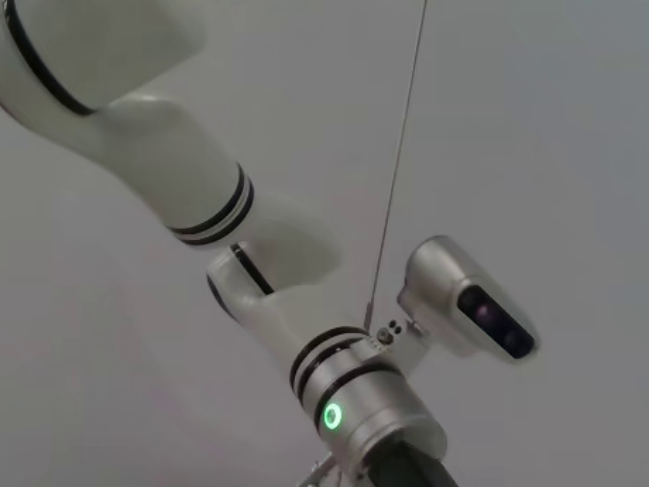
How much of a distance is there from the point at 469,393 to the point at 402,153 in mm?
223

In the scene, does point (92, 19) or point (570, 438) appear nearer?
point (92, 19)

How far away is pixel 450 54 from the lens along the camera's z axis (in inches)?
29.30

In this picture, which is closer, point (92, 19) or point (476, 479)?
point (92, 19)

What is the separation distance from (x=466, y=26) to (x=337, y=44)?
0.112 metres

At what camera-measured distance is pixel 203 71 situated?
742 millimetres

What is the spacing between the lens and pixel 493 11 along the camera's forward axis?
0.743 metres

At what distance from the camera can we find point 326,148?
747 millimetres

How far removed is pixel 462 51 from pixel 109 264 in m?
0.360

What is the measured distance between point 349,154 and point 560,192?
190 mm

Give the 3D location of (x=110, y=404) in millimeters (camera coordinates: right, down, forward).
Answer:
(-191, 144, 766)

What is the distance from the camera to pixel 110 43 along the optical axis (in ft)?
1.238

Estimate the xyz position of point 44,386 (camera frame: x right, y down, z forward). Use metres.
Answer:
(-0.249, 0.127, 0.765)

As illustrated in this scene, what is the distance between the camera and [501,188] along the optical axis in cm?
75.4

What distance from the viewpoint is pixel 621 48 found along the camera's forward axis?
74.9cm

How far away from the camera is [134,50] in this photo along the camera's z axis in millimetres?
382

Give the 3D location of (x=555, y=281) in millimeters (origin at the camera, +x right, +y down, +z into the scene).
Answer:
(206, 34, 761)

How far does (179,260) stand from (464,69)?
11.79 inches

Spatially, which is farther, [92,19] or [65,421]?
[65,421]

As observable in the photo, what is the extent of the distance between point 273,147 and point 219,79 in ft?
0.241

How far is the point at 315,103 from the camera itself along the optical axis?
0.745 meters
